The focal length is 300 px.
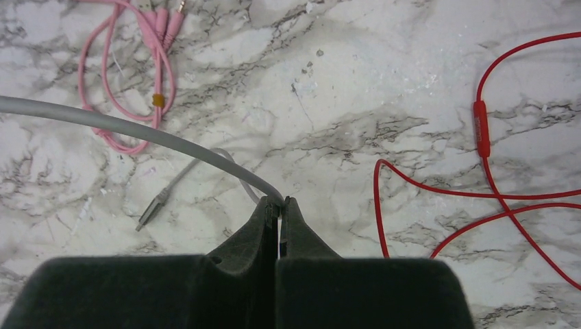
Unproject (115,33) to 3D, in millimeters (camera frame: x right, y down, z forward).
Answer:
(-170, -128, 284)

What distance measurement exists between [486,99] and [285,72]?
0.157 meters

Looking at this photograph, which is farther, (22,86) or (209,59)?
(22,86)

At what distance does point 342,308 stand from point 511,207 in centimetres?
25.8

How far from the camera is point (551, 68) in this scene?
20.8cm

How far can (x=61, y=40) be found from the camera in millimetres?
299

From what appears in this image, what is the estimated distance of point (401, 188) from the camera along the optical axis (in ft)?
0.805

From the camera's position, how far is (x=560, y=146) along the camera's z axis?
21.5cm

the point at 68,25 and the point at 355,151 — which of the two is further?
the point at 68,25

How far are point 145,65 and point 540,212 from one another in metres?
0.359

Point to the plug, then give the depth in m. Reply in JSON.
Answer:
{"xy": [154, 210], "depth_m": 0.306}

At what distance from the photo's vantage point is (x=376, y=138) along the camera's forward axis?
0.800 feet

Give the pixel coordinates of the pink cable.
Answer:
(129, 89)

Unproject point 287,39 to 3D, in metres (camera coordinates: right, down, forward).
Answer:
(-0.004, -0.106, 0.247)

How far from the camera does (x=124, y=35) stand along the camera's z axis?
28.2cm

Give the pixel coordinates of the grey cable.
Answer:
(103, 121)

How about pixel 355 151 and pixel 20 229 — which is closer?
pixel 355 151

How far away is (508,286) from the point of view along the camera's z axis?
23.8 cm

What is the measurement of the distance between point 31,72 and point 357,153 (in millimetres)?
352

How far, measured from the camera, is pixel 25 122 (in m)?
0.328
